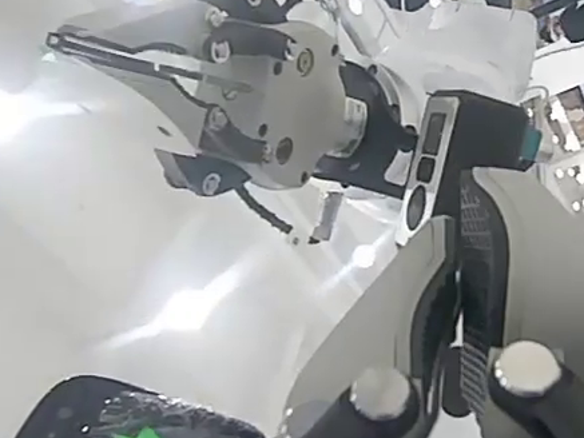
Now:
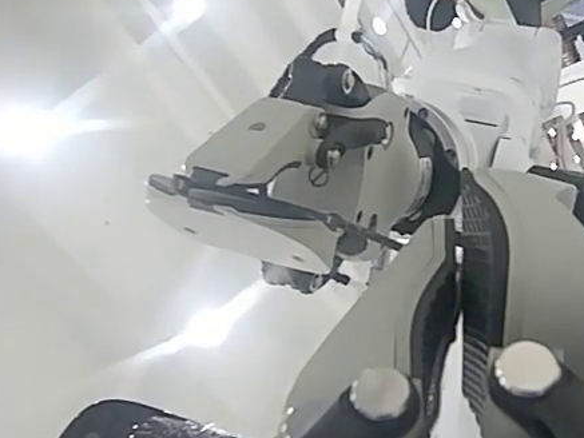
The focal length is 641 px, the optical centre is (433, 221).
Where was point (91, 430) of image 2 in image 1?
[63, 405]
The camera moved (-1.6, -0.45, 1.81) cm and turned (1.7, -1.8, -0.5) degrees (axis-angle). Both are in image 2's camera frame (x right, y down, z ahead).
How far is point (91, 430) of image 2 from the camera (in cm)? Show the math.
In image 1: (63, 405)
Lens distortion: too large to triangulate
Depth ~ 60.7 cm
